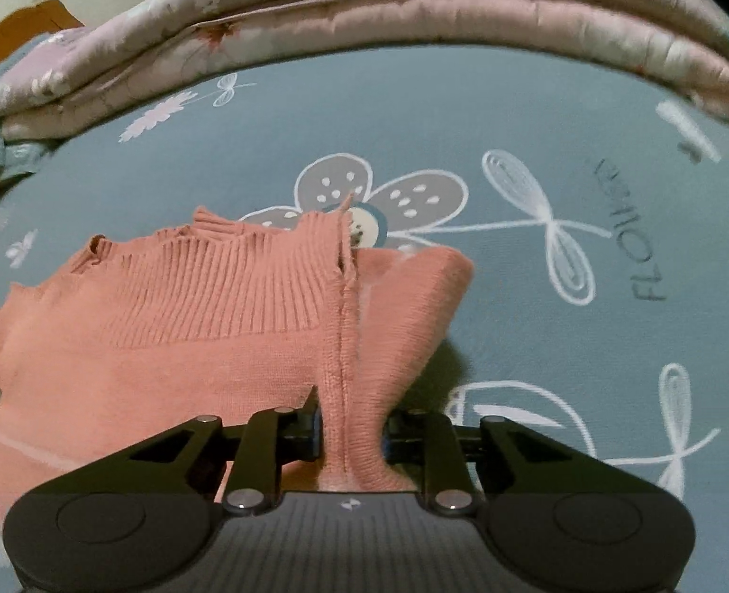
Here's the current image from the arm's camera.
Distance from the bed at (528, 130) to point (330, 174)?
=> around 17.8 centimeters
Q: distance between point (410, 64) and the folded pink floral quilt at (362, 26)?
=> around 11.3 centimeters
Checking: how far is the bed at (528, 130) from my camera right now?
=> around 26.3 centimeters
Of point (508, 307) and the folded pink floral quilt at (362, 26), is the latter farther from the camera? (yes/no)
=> yes
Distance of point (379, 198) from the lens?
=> around 24.3 centimeters
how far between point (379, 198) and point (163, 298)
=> around 15.8 centimeters
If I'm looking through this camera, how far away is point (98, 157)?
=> around 42.1 centimeters
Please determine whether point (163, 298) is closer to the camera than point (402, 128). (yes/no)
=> yes
